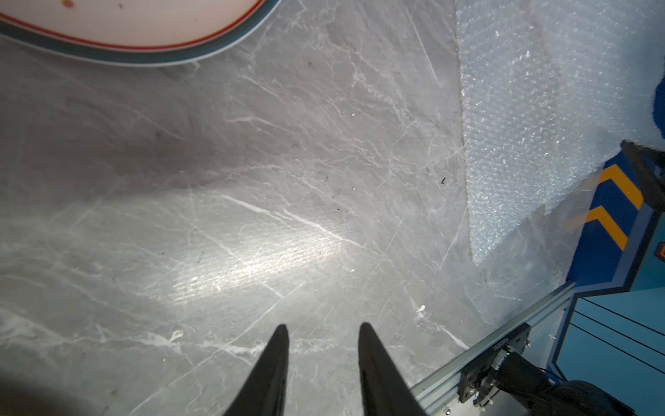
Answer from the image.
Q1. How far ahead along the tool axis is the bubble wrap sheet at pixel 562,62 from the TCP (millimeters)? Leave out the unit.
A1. 253

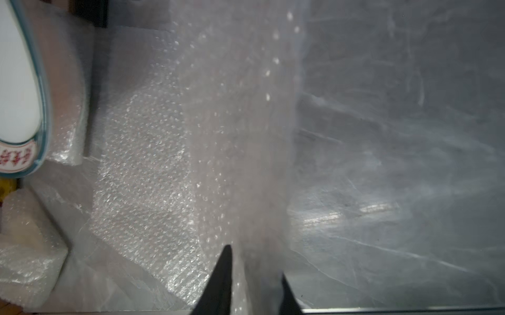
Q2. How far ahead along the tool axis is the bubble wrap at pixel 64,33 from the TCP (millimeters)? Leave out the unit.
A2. 209

